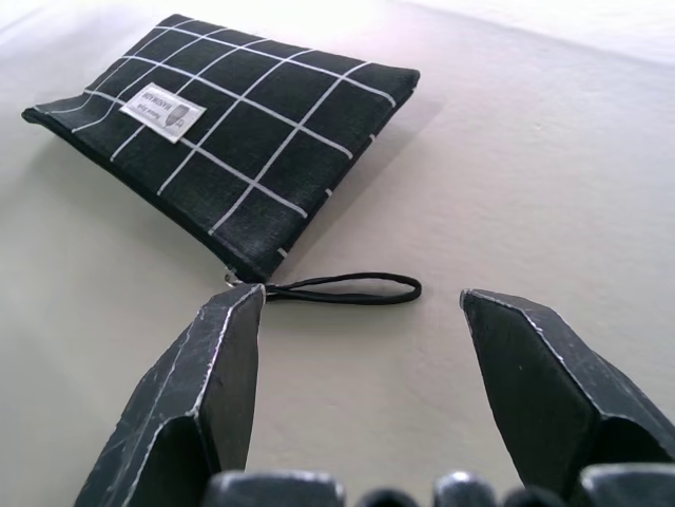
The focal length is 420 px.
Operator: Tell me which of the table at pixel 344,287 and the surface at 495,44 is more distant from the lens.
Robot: the surface at 495,44
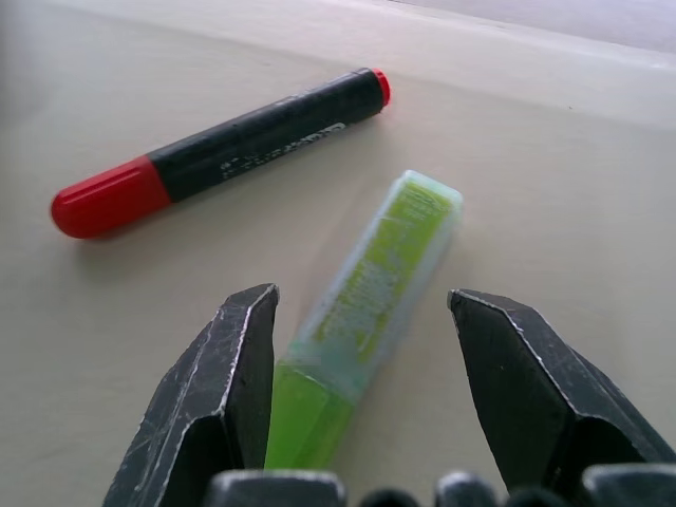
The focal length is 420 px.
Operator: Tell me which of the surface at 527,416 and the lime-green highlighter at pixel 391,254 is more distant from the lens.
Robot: the lime-green highlighter at pixel 391,254
